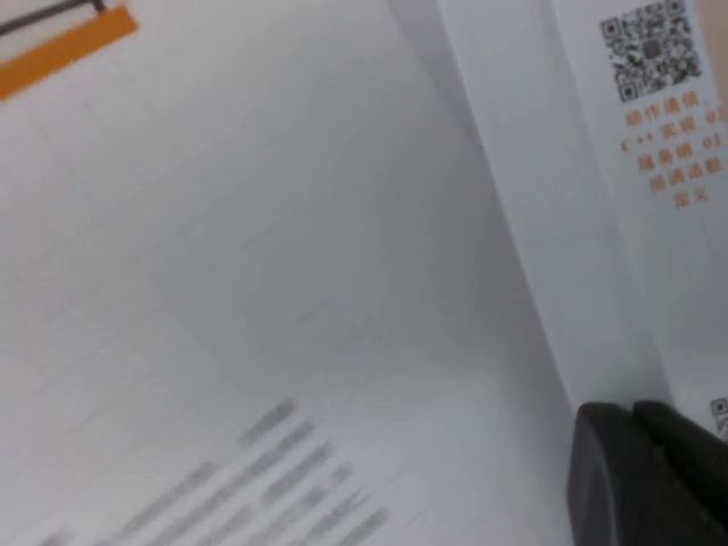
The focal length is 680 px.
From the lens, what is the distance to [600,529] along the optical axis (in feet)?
0.322

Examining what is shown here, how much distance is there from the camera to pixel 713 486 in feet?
0.285

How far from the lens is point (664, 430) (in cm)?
9.9

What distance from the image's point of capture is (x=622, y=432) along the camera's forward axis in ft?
0.321

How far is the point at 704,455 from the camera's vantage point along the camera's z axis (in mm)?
92

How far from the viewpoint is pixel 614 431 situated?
0.099m
